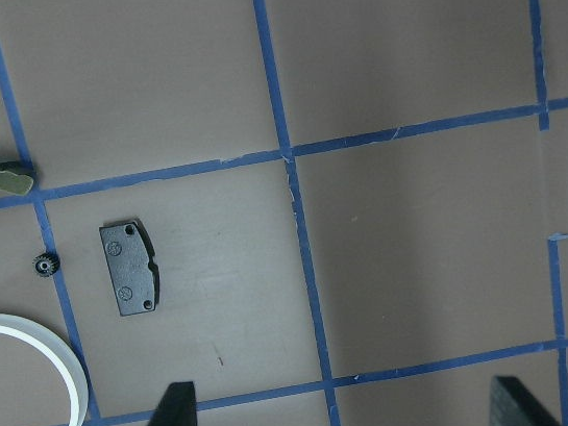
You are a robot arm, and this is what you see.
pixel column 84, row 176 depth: 46 cm
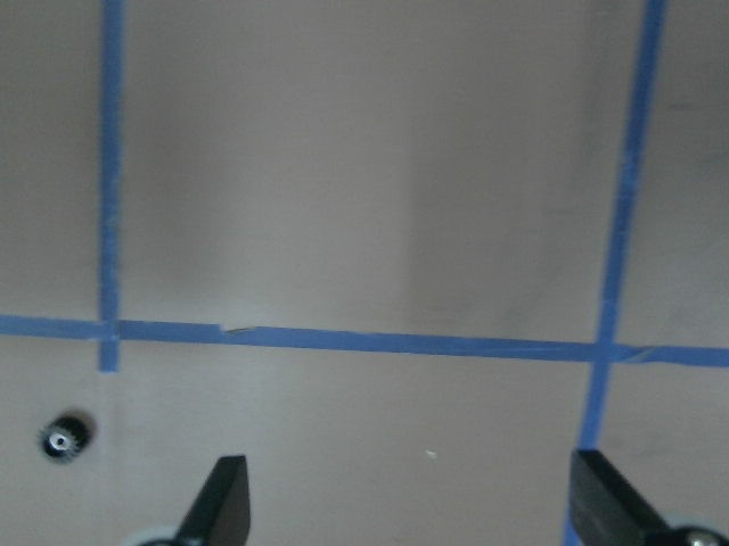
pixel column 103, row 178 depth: 25 cm
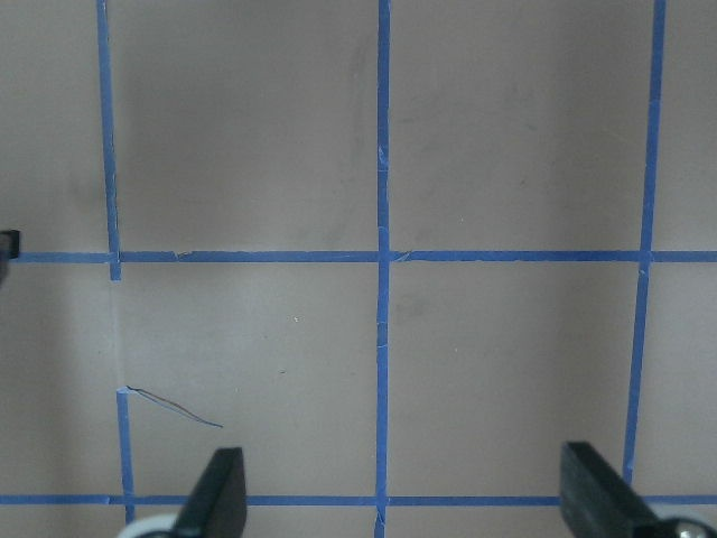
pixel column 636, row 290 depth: 48 cm
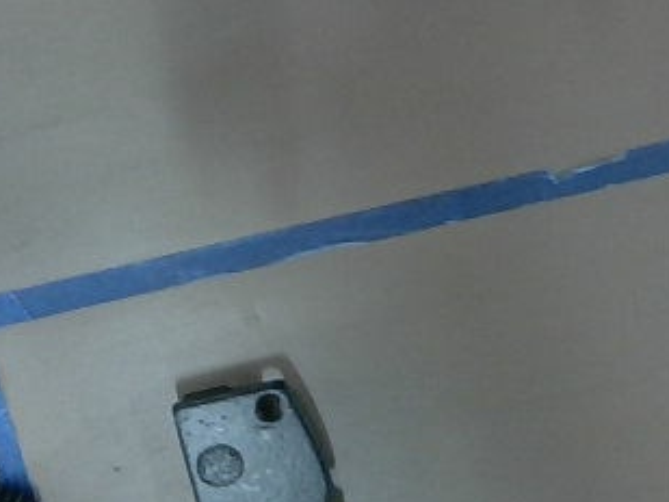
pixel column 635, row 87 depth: 30 cm
